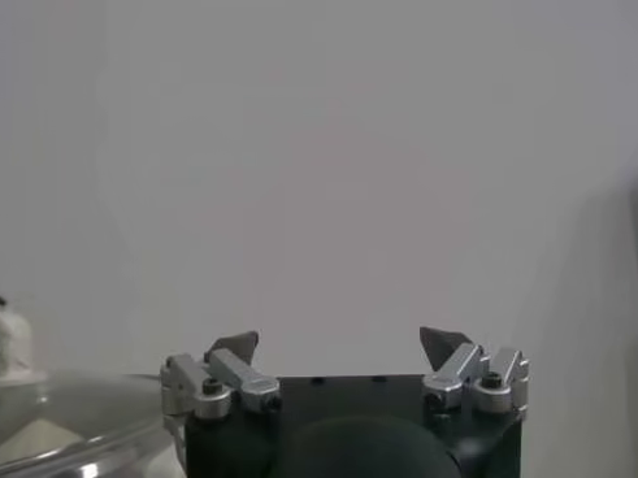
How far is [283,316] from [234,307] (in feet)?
0.238

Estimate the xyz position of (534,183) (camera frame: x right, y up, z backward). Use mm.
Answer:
(348, 89, -680)

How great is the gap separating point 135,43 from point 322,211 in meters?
0.377

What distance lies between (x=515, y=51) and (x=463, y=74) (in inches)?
4.01

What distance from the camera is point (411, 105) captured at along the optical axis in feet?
2.218

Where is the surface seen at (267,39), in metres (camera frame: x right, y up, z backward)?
(-0.080, 0.308, -0.666)

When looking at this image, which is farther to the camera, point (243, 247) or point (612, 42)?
point (612, 42)

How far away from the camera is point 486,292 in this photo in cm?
65.1

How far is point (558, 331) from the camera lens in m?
0.651

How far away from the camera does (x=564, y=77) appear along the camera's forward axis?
704mm

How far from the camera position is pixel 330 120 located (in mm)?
663

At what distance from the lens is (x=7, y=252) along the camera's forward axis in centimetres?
61.0

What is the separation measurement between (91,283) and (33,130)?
0.240 metres

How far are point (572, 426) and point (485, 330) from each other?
0.197m

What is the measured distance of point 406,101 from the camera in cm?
67.6

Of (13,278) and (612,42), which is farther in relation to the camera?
(612,42)

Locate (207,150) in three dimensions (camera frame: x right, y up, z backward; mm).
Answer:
(-166, 132, -643)

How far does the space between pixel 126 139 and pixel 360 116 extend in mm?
352

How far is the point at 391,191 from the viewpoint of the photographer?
2.159ft

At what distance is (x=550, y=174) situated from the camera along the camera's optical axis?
2.244 ft
